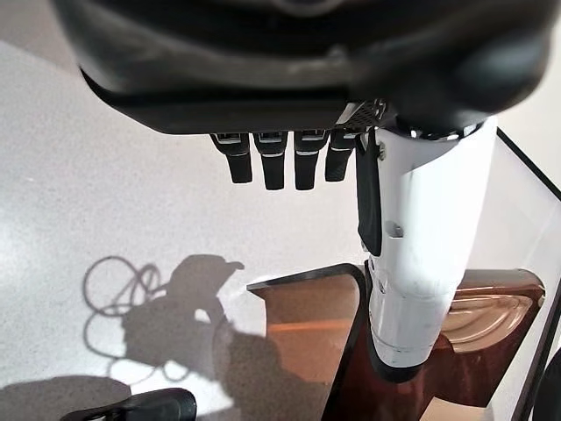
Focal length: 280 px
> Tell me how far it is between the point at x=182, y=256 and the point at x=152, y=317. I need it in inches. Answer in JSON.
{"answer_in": 4.4}
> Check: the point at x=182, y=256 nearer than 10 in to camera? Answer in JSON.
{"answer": false}
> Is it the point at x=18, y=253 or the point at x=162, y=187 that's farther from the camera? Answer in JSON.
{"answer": "point at x=162, y=187"}
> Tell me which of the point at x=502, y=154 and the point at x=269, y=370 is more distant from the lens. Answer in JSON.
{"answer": "point at x=502, y=154"}
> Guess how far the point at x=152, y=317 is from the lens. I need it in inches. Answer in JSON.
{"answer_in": 18.0}
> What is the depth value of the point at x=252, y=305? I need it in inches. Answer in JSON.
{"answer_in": 20.9}
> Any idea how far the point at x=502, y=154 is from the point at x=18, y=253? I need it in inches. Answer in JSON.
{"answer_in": 68.2}
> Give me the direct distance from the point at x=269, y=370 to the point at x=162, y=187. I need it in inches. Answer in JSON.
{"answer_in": 15.6}
